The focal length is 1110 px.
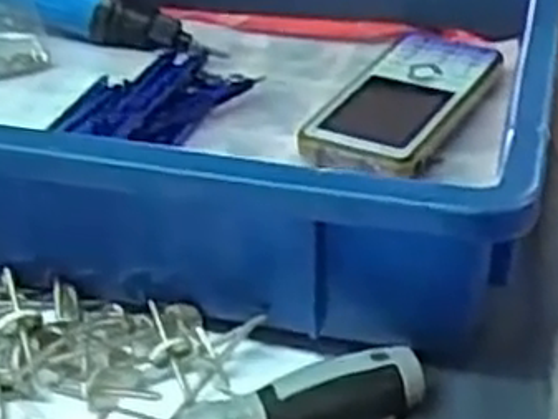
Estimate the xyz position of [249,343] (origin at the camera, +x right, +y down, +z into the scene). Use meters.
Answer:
(-0.011, 0.049, 0.409)

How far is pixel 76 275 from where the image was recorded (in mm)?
434

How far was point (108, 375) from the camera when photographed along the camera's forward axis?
15.42 inches

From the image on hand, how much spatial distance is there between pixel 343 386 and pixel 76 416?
0.093 meters

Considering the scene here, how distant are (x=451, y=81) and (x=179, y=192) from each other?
0.693ft

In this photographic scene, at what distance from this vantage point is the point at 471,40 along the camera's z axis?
585 millimetres

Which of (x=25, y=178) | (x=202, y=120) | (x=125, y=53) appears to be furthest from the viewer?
(x=125, y=53)

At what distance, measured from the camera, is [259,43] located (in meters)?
0.632

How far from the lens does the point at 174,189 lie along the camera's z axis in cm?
37.4

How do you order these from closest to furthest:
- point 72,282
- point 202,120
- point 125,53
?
point 72,282 < point 202,120 < point 125,53

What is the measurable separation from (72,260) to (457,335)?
0.148 meters

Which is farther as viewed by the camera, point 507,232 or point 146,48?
point 146,48

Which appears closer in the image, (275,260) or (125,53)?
(275,260)

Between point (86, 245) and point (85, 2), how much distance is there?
252mm

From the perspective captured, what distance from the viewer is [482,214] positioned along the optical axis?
1.120ft

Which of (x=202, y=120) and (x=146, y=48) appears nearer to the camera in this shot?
(x=202, y=120)

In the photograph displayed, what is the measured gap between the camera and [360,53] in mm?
611

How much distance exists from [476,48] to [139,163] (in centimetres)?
25.8

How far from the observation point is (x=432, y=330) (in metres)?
0.405

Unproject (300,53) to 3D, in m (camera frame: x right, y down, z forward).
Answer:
(0.012, -0.087, 0.619)

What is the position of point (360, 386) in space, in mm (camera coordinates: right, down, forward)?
(26, 57, 362)

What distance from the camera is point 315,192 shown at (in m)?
0.355

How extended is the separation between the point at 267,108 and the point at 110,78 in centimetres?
9.8
